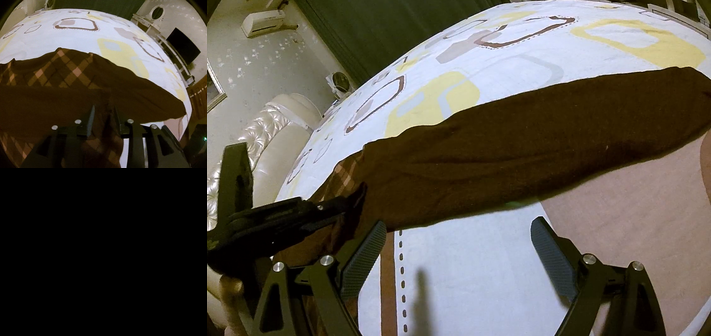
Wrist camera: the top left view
Can you tell if the brown garment @ x=72, y=82 is more than 0.3 m away from the camera? (yes/no) Answer: No.
Who is nearer to the camera, the spot at pixel x=66, y=34 or the spot at pixel x=110, y=138? Answer: The spot at pixel x=110, y=138.
Please report the distance between the lens and the bed @ x=80, y=42. (in m) Answer: 0.226 m.
Taking the spot at pixel x=78, y=63 as the reference, how far behind it is the spot at pixel x=127, y=50 in depth? (in m) Answer: 0.126 m.
Which one is closer up, the spot at pixel x=147, y=79 or the spot at pixel x=116, y=149? Answer: The spot at pixel x=116, y=149.
